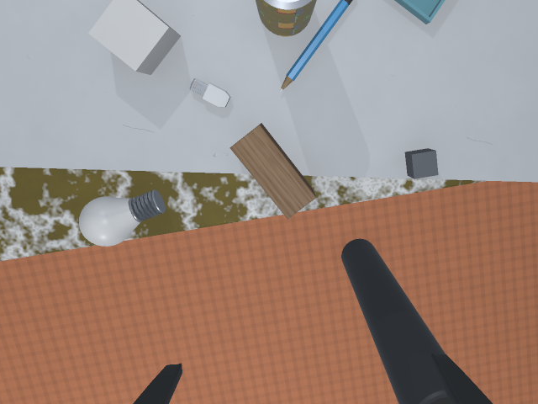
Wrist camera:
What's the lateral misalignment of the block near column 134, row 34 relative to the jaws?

Left 14.6 centimeters

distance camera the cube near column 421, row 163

45.9 centimeters

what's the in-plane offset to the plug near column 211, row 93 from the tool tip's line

Left 9.0 centimeters / up 10.9 centimeters

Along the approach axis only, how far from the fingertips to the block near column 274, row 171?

27.0 centimeters

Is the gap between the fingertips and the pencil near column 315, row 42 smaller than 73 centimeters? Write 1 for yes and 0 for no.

1

